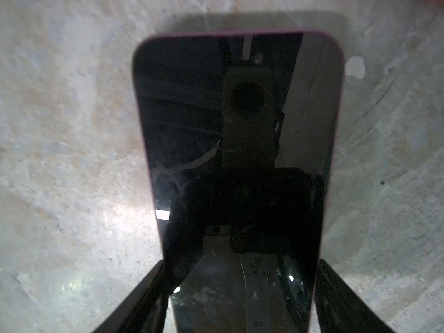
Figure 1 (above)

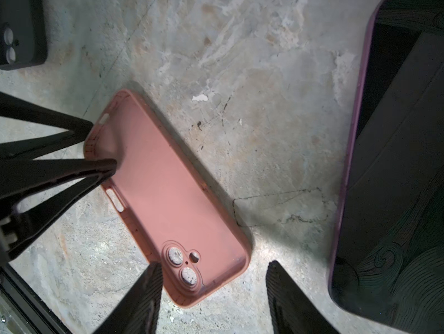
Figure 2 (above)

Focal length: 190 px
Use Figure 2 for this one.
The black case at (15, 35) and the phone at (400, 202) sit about 33.3 centimetres from each other.
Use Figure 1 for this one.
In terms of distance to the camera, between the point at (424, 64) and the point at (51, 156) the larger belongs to the point at (51, 156).
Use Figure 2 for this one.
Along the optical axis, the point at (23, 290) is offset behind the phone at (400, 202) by 14.6 centimetres.
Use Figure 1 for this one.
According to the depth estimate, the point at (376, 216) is 8.0 centimetres from the camera.
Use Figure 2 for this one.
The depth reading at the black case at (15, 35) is 17.7 centimetres.
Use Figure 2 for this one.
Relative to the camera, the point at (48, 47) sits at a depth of 16.7 centimetres.
